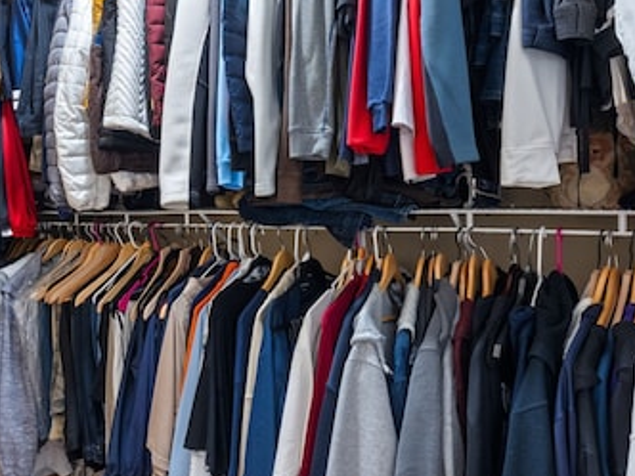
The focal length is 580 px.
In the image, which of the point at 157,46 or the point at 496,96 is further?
the point at 157,46

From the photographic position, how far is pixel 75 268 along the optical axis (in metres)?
2.24

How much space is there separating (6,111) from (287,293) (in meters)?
1.52

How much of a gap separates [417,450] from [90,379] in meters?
1.29

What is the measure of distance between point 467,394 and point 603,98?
607 millimetres

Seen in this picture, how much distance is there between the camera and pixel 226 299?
156 cm

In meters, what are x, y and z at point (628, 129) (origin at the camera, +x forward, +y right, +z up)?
(0.97, 0.52, 0.19)

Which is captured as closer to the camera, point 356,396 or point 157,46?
point 356,396

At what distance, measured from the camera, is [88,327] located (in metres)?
1.99

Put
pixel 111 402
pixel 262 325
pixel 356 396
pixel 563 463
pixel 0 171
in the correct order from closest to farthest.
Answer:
1. pixel 563 463
2. pixel 356 396
3. pixel 262 325
4. pixel 111 402
5. pixel 0 171

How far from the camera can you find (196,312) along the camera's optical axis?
1.65 metres

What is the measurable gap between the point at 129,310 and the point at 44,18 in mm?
1127

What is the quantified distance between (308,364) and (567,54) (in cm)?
86

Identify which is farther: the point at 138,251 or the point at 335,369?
the point at 138,251

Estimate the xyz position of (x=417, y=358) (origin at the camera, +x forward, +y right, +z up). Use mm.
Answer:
(1186, 204, -242)

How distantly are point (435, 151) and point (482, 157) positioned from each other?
23cm

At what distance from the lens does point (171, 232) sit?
236 centimetres

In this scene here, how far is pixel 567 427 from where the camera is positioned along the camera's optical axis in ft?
3.39

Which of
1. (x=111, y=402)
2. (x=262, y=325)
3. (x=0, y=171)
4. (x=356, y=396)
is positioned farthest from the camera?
(x=0, y=171)

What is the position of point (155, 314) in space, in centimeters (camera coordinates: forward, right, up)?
(176, -49, -23)

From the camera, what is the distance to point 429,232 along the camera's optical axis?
1.66 m

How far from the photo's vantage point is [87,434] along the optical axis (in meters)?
2.01

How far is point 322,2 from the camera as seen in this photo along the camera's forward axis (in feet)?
3.89
